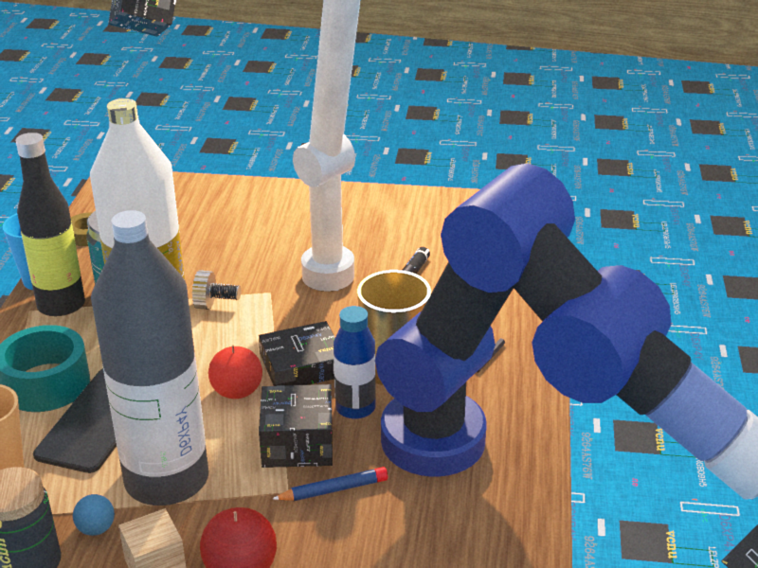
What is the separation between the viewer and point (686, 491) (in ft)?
7.315

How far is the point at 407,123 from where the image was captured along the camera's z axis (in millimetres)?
3532

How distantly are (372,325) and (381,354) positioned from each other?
0.132 meters

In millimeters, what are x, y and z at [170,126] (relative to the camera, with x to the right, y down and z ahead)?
(-631, -477, 3525)

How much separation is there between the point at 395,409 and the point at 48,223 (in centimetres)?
47.4

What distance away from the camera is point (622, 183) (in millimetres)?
3222

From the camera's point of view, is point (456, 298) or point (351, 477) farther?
point (351, 477)

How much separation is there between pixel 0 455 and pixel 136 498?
14.1cm

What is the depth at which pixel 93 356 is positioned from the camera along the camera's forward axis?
4.531 ft

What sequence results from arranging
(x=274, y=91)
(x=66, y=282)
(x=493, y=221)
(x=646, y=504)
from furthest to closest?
(x=274, y=91) > (x=646, y=504) > (x=66, y=282) > (x=493, y=221)

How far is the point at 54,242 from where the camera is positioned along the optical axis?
1392 millimetres

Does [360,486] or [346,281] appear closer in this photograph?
[360,486]

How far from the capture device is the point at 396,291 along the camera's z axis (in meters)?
1.355

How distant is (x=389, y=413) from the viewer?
1243 millimetres

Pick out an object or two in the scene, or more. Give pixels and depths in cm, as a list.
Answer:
- bottle (150,367): 107.9 cm
- bolt (211,290): 144.2 cm

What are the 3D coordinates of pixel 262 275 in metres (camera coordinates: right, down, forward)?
(-0.152, -0.012, 1.526)

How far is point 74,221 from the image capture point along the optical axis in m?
1.603

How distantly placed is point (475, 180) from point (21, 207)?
1998mm
